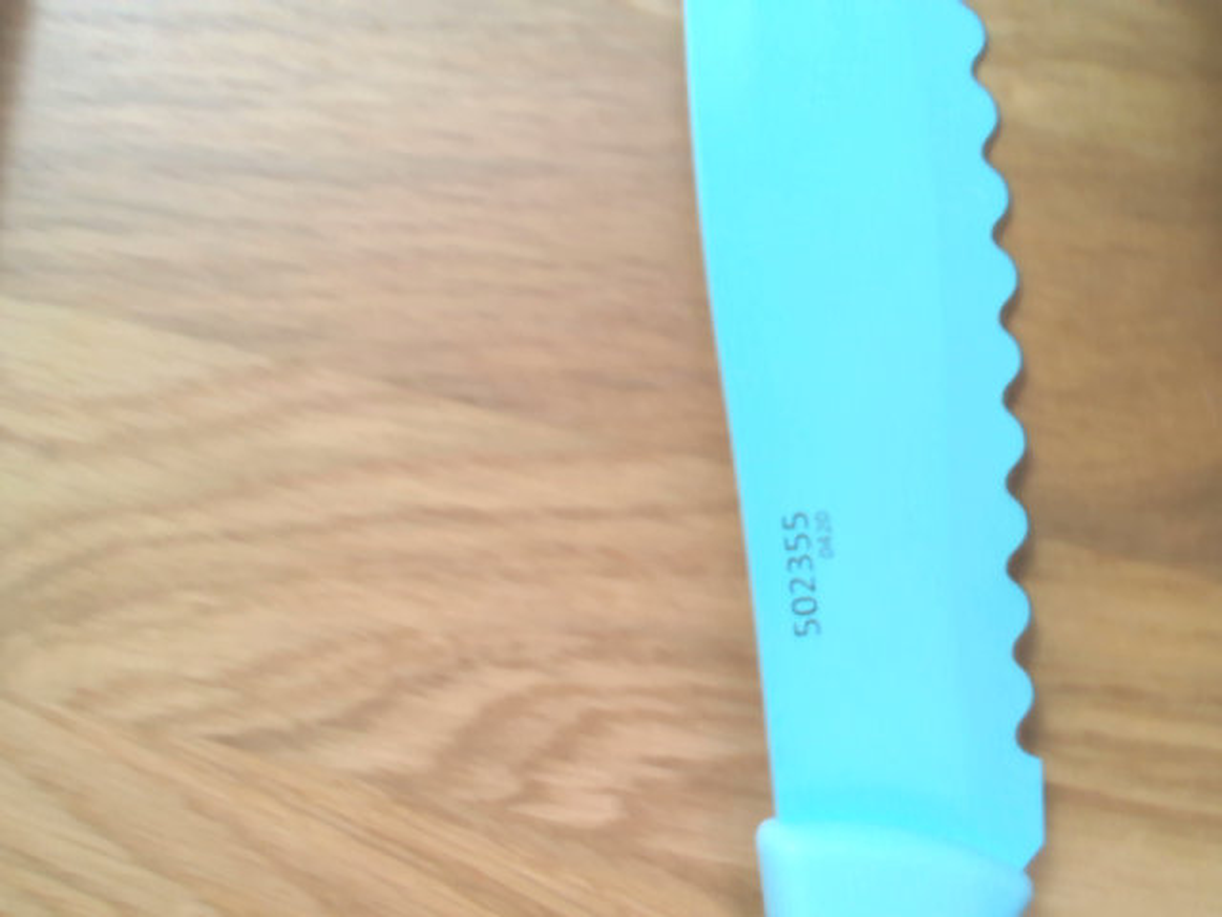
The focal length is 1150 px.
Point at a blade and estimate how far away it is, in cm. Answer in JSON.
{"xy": [860, 478], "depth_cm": 13.3}
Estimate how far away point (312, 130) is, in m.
0.139
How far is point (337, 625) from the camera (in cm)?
14.1
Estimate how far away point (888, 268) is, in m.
0.134
